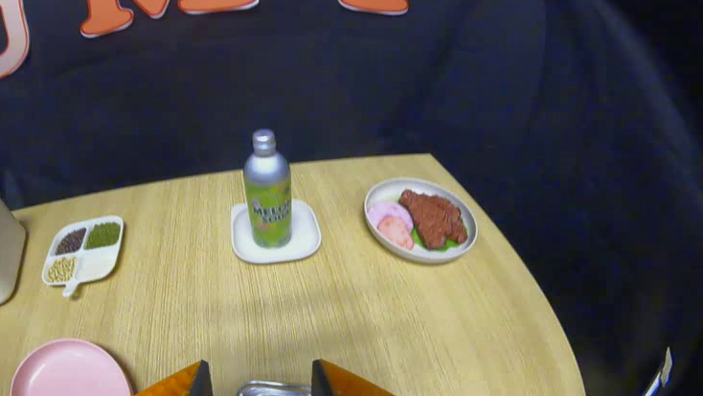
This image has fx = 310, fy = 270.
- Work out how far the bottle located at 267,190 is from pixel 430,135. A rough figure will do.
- My estimate is 0.53 m.
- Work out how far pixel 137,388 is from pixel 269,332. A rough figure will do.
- My estimate is 0.19 m.
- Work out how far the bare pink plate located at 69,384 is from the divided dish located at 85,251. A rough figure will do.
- My estimate is 0.27 m.
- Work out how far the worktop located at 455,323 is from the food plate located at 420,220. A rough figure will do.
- My estimate is 0.19 m.
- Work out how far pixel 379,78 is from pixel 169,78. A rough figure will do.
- My estimate is 0.43 m.
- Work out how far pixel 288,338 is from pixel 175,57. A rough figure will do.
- My estimate is 0.60 m.
